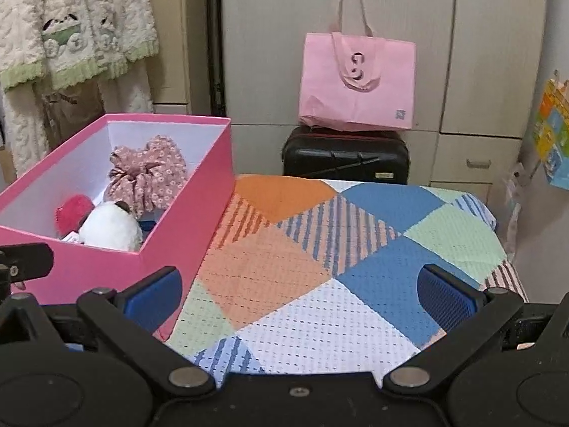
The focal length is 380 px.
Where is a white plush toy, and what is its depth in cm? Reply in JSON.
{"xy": [108, 226], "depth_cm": 34.2}
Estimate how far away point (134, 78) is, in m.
1.171
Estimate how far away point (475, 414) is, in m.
0.042
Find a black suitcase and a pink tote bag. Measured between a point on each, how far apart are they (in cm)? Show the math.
Black suitcase: at (312, 151), depth ≈ 101.5 cm
Pink tote bag: at (356, 83), depth ≈ 100.0 cm
Difference across the image ≈ 22.6 cm
Depth difference = 101.5 - 100.0 = 1.5 cm
Straight-line distance = √(difference across the image² + depth difference²) = √(22.6² + 1.5²) = 22.6 cm
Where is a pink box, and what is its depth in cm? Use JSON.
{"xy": [21, 213], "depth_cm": 33.7}
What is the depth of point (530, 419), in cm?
3.8
